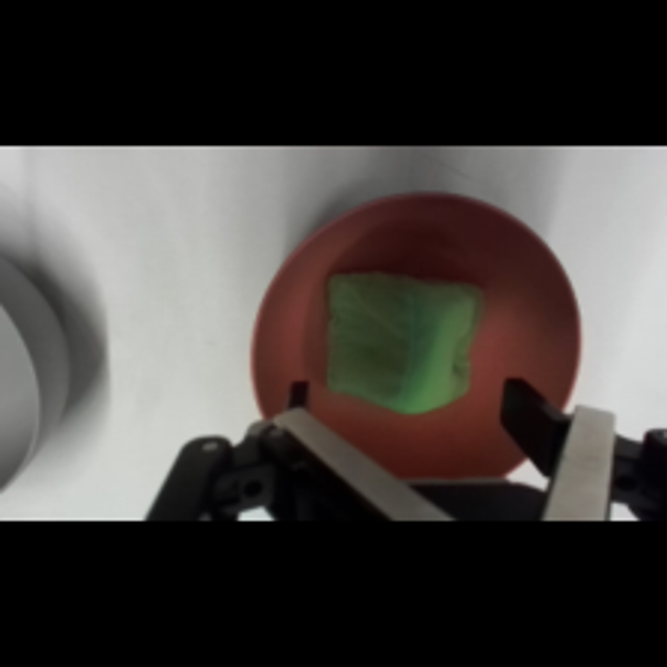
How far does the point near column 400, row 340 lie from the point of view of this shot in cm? 21.1 cm.
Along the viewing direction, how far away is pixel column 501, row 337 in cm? 23.1 cm.
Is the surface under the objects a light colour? Yes, the surface is white or light grey.
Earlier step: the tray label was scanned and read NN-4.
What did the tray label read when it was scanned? NN-4
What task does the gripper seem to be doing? Picking up or placing a block
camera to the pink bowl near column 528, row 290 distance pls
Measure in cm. 20.4 cm.
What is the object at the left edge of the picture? It is a round grey or white container, only partly in view.
